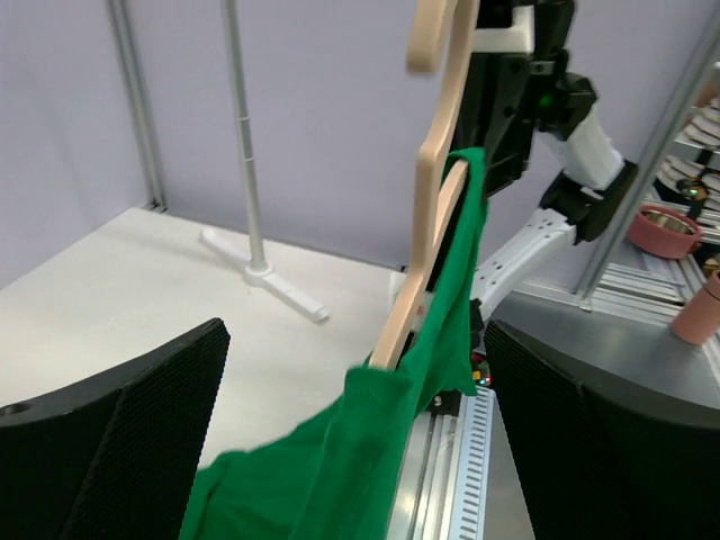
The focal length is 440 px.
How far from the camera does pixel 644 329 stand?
841mm

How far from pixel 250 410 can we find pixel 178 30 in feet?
2.420

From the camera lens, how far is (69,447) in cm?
6.8

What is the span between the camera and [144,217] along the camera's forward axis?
100.3 cm

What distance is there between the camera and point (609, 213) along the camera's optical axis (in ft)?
2.068

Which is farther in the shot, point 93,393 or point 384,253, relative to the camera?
point 384,253

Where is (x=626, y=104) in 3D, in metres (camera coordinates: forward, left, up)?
(0.711, -0.433, 0.279)

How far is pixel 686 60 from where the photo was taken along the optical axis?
0.658m

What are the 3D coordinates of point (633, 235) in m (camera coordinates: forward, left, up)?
(1.089, -0.683, 0.096)

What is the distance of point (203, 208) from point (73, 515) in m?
1.097

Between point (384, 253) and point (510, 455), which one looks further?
point (384, 253)

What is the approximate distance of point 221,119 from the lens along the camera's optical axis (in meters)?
0.937

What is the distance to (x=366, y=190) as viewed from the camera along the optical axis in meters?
0.931

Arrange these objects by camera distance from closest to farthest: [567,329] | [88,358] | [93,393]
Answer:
1. [93,393]
2. [88,358]
3. [567,329]

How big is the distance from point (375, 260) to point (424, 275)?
0.842 m

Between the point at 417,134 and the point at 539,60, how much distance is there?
451 millimetres

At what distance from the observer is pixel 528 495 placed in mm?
112
